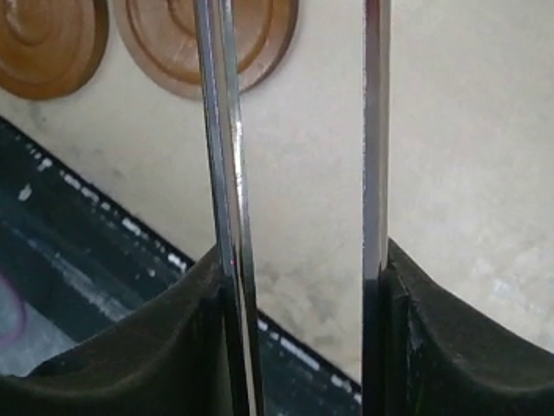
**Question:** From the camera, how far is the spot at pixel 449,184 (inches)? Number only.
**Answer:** 12.4

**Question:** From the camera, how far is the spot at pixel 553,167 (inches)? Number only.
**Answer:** 11.5

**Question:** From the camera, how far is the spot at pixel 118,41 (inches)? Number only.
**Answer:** 14.6

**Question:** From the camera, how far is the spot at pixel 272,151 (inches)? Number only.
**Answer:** 13.8

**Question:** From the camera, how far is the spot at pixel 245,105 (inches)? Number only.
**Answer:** 13.7

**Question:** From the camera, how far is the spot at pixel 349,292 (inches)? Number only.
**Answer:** 14.1

